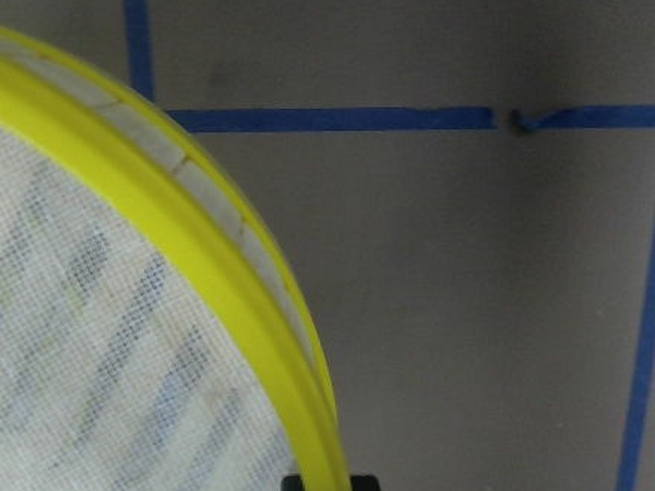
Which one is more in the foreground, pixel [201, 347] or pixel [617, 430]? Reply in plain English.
It looks like pixel [201, 347] is nearer.

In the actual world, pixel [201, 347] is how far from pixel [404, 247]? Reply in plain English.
roughly 19.3 cm

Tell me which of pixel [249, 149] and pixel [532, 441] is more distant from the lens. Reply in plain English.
Pixel [532, 441] is deeper.

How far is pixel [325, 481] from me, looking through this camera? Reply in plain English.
Around 12.3 cm.

